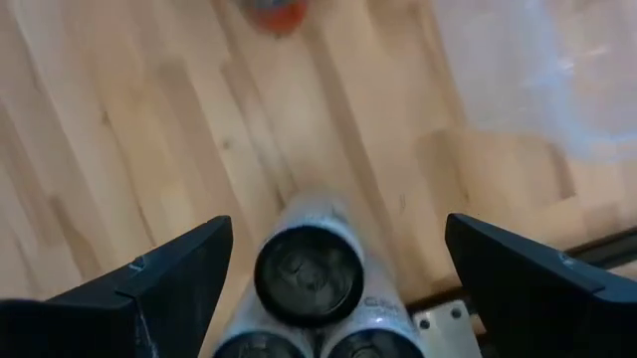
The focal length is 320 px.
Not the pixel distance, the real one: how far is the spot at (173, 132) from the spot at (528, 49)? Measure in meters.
0.338 m
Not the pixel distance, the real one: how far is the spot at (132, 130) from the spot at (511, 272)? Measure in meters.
0.326 m
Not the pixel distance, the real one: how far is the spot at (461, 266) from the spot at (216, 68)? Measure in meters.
0.273 m
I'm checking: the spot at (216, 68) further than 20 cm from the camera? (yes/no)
Yes
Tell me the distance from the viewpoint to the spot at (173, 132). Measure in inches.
12.1 in
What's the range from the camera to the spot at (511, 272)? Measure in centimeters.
8.2 cm
